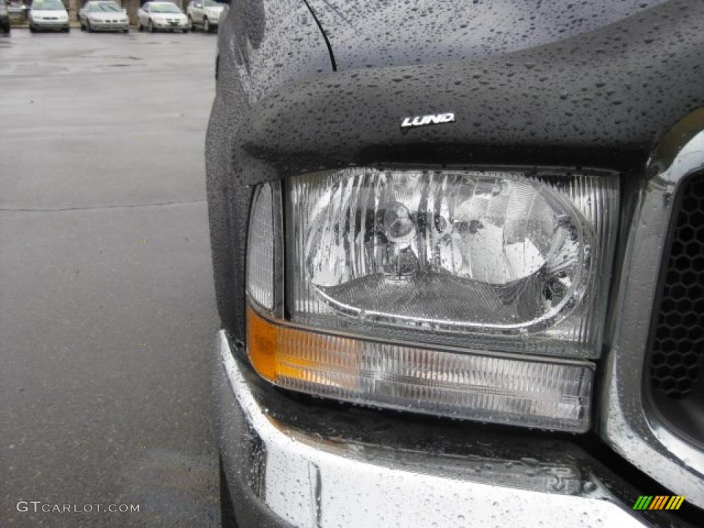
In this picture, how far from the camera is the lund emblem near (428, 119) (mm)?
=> Its depth is about 1233 millimeters.
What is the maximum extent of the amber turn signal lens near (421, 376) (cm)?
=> close to 39.6 centimeters
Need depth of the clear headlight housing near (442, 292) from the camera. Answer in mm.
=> 1326 millimeters, roughly.
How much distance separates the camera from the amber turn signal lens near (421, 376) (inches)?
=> The camera is 51.8 inches from the amber turn signal lens near (421, 376).
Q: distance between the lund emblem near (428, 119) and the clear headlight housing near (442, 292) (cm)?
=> I'd say 21.1 centimeters.
